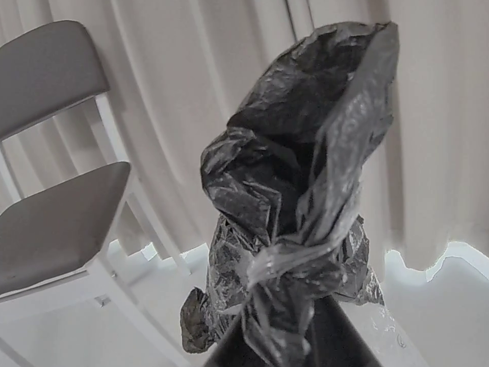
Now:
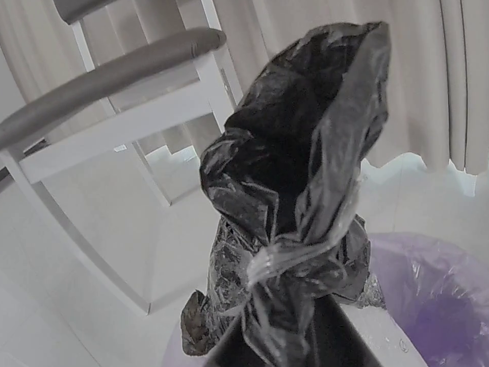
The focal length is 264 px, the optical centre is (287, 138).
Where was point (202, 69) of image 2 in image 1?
[89, 267]
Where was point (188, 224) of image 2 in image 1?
[118, 326]
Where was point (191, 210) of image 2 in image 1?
[121, 311]
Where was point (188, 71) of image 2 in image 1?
[80, 266]
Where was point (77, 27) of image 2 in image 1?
out of view
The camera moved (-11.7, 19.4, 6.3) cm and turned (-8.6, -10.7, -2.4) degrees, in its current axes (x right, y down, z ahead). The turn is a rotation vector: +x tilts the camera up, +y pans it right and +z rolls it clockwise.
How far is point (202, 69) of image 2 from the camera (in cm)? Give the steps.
In image 1: (89, 267)
Lens distortion: too large to triangulate
Depth by eye ≈ 28.7 cm
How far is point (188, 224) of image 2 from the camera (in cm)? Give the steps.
In image 1: (118, 326)
Lens distortion: too large to triangulate
Depth by eye ≈ 68.0 cm
